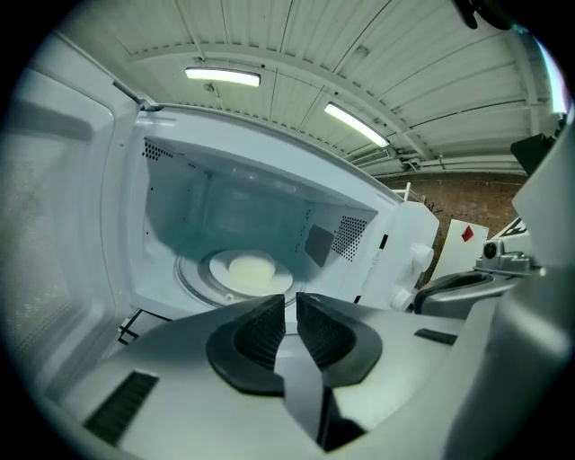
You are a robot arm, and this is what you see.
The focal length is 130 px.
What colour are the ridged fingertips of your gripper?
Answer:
Black
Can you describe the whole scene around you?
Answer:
I'm facing an open white microwave with a plate on its turntable and something pale on the plate. My gripper's dark fingers are in front of it. Overhead there is a pale ribbed ceiling with bright strip lights, and a brown wall is visible to the right.
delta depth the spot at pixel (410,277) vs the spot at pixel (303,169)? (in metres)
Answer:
Roughly 0.043 meters farther from the camera.
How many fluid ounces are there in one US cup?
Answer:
8 fluid ounces
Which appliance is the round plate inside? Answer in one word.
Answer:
Microwave
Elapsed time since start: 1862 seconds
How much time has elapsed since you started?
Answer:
1862 seconds have elapsed since the start.
